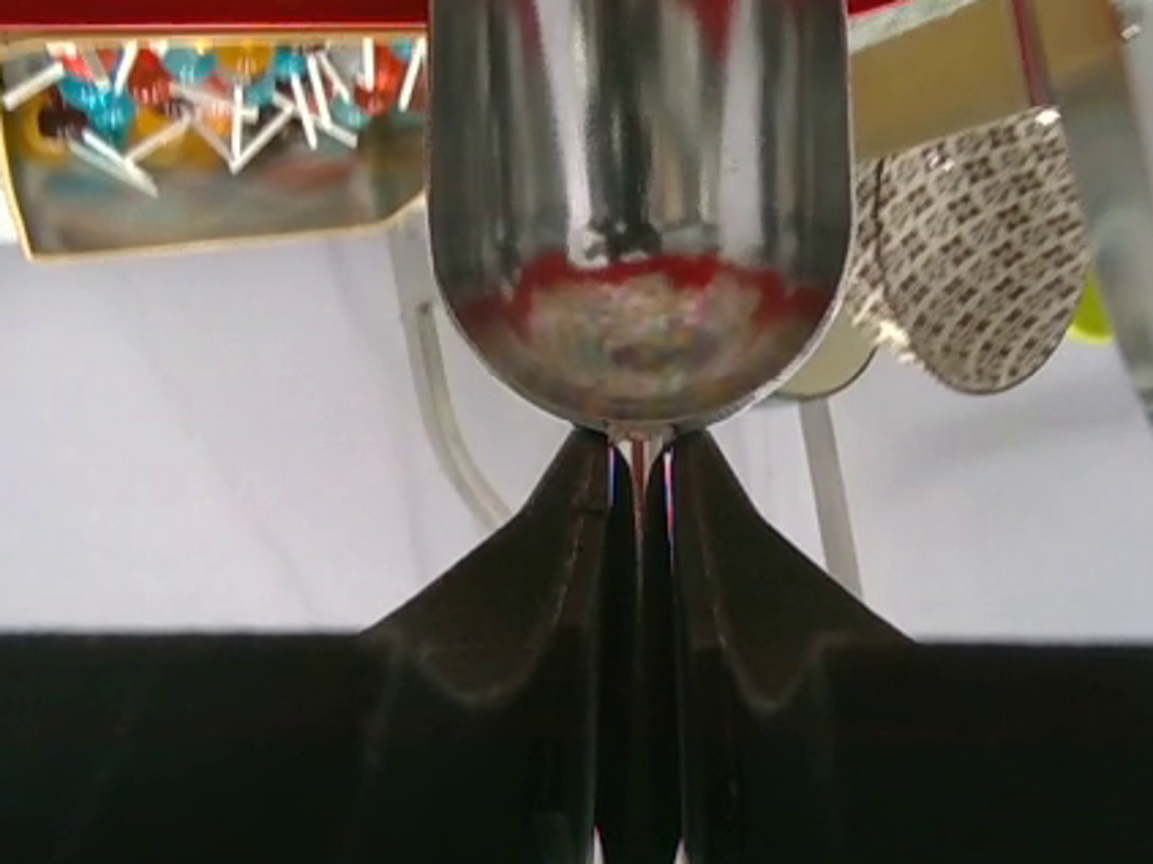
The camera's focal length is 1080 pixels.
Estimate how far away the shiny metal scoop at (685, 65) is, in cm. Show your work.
Actual span ≈ 4.8 cm
Opposite edges: (429, 65), (846, 65)
Span in pixels = 846 − 429 = 417 px
Depth = focal length × actual span ÷ span in pixels = 1080 × 4.8 ÷ 417 = 12.4 cm
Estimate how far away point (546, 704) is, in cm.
4.6
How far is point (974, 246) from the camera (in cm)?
39.8
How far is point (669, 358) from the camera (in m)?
0.124
